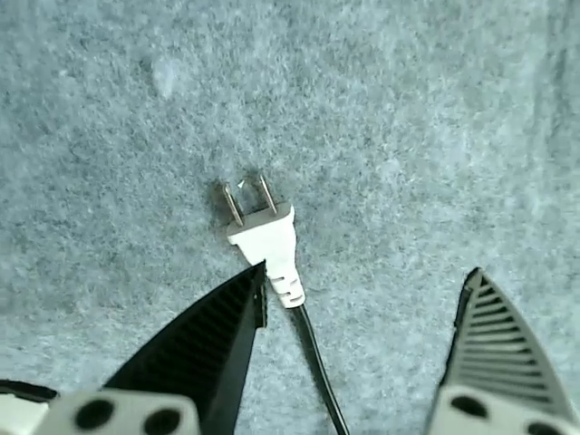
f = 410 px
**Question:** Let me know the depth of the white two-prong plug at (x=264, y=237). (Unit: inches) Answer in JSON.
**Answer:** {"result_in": 5.5}

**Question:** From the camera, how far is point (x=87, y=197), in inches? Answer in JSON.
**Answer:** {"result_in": 5.7}

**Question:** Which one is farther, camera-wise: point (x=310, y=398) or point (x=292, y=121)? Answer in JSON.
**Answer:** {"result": "point (x=310, y=398)"}

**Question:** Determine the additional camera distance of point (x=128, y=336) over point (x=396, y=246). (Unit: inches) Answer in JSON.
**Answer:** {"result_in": 0.9}

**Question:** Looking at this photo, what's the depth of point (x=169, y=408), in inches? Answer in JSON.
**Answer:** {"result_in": 2.8}

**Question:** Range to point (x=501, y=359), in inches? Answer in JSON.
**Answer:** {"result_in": 3.3}

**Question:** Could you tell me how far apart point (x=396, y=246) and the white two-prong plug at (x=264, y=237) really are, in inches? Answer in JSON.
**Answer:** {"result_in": 2.0}

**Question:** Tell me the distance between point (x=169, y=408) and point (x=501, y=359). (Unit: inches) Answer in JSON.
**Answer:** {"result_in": 2.6}

